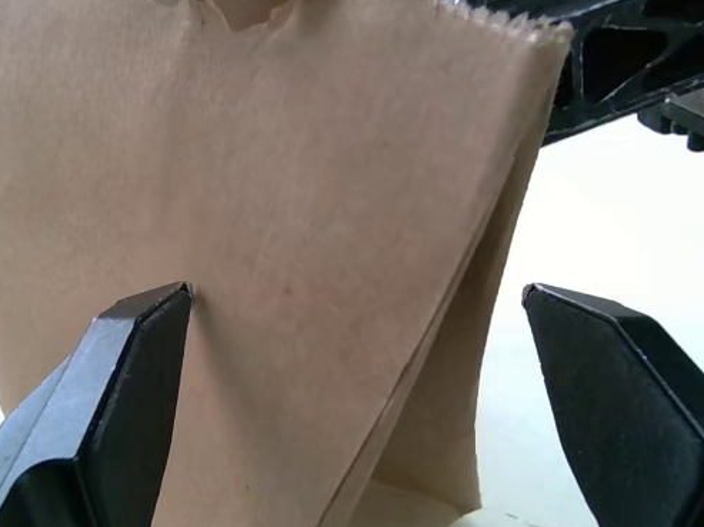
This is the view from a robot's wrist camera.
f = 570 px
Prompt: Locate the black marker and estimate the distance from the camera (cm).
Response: not in this picture

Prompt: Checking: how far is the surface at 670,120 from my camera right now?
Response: about 11.2 cm

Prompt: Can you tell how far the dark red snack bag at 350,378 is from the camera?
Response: not in this picture

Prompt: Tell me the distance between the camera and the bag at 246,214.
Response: about 9.4 cm

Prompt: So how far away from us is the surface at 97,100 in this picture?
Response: about 10.9 cm

